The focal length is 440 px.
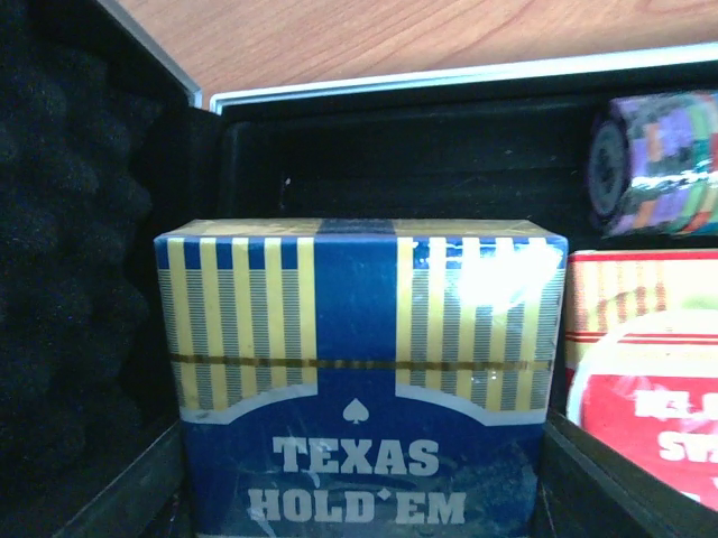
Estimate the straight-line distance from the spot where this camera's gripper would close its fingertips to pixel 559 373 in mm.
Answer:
74

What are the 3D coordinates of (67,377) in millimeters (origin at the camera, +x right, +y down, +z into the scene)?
(-74, 28, 112)

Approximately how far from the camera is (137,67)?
124 mm

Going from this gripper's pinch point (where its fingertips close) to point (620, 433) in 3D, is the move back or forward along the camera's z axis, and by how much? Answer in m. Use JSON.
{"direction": "forward", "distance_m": 0.020}

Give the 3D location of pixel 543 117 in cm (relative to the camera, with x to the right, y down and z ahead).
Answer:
(5.9, -4.8, 13.6)

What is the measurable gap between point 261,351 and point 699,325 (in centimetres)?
11.5

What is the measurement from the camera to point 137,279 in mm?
137

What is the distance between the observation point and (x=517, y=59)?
0.164m

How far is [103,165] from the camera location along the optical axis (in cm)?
12.5

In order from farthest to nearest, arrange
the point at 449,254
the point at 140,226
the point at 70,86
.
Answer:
the point at 140,226
the point at 70,86
the point at 449,254

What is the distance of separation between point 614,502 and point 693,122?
0.100 meters

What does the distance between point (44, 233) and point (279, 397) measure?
0.246ft

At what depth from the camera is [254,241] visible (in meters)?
0.067

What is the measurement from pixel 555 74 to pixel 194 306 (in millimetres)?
120

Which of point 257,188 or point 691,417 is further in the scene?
point 257,188

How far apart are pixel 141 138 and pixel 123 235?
32mm

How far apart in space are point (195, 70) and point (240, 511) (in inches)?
7.25

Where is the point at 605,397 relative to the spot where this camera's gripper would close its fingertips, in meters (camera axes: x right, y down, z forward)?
(0.066, -0.001, 0.022)

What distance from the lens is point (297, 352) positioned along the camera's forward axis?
0.233 ft

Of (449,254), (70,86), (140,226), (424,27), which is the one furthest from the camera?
(424,27)

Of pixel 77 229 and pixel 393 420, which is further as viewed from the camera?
pixel 77 229

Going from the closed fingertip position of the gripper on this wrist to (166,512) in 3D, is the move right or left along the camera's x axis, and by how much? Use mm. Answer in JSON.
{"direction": "left", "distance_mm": 34}

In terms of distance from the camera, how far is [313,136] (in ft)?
0.500

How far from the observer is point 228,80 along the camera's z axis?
0.191 m

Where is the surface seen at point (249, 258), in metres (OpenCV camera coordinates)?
(-0.016, -0.002, 0.067)

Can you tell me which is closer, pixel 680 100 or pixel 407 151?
pixel 680 100

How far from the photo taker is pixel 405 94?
5.47 inches
